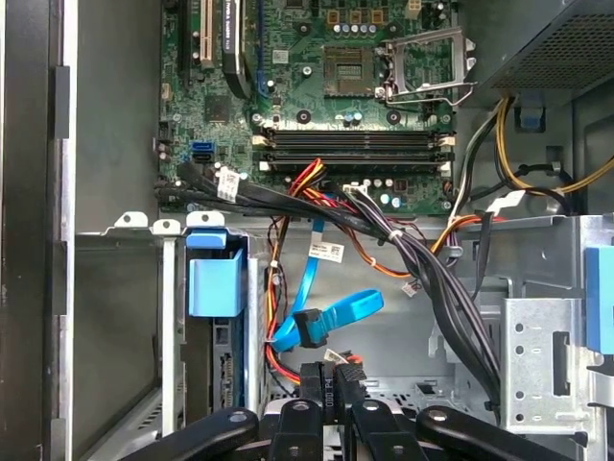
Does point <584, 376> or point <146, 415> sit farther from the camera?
Point <146, 415>.

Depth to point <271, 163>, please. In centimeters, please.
Roughly 29.0 cm.

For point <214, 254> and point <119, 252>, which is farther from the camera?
Point <119, 252>.

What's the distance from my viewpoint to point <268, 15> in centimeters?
Roughly 31.8 cm.

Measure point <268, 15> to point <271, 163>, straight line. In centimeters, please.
Roughly 13.4 cm.

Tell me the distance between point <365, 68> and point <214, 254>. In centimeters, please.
Roughly 22.0 cm.

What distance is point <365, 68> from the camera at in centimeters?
Roughly 31.4 cm.

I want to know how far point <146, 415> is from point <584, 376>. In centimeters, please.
Roughly 23.9 cm.

